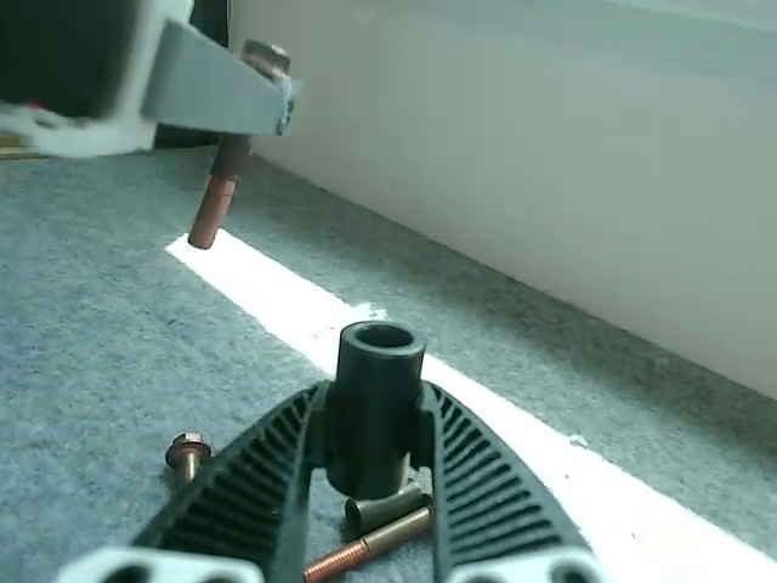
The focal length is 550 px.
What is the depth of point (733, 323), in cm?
42.6
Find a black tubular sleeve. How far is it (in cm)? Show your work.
Location: (379, 377)
Edges: (363, 499), (381, 321)
Apparent size = √((381 - 363)² + (499 - 321)²) = 179 px
True size ≈ 4.0 cm
Depth = focal length · true size / apparent size = 550 · 4.0 / 179 = 12.3 cm
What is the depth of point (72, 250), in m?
0.436
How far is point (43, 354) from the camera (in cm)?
32.6
